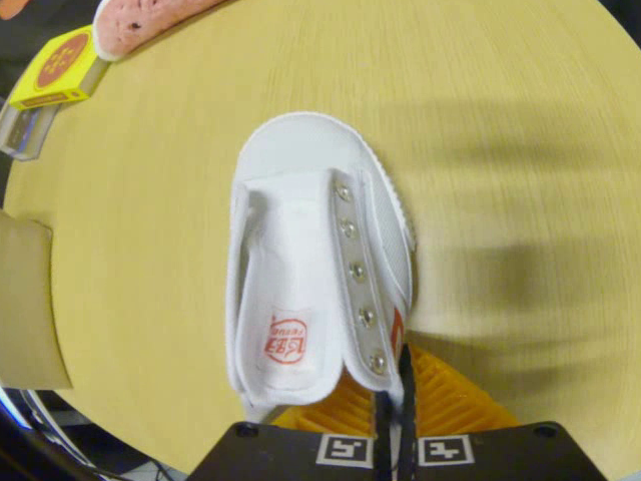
1. Estimate how far from the lens the spot at 621,248 is. Answer in centimeters. Reply in plain English.
Close to 12.0 centimetres.
2. Estimate the distance between the camera and the spot at 199,62. Answer in centimeters. Reply in plain English.
26.8 centimetres from the camera.
3. Is it the case that the wooden table at 536,95 lies farther from the camera than the spot at 304,17? Return a boolean.
false
4. Out of the spot at 514,87 and the spot at 624,384, which one is the farther away? Reply in plain English.
The spot at 514,87 is further away.
5. So how far away from us is the spot at 369,59 in this picture in centimeters? Reply in plain English.
I'd say 20.1 centimetres.
6. How far does the camera sit from the spot at 625,343 in centimeters? Reply in plain English.
Close to 10.9 centimetres.
